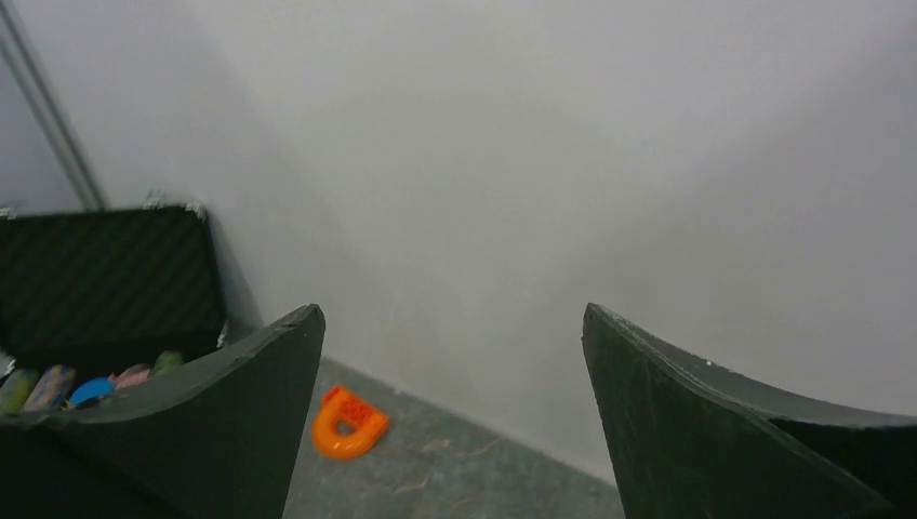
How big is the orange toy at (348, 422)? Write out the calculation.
True size: about 8.1 cm
Endpoints: (327, 455), (363, 400)
Apparent size = sqrt((363 - 327)^2 + (455 - 400)^2) = 66 px
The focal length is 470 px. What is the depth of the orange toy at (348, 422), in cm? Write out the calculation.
Distance = focal length * true size / apparent size = 470 * 8.1 / 66 = 57.7 cm
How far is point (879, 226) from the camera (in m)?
0.327
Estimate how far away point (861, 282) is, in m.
0.351
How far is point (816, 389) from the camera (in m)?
0.410
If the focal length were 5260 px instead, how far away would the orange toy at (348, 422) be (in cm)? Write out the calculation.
Distance = focal length * true size / apparent size = 5260 * 8.1 / 66 = 645.5 cm
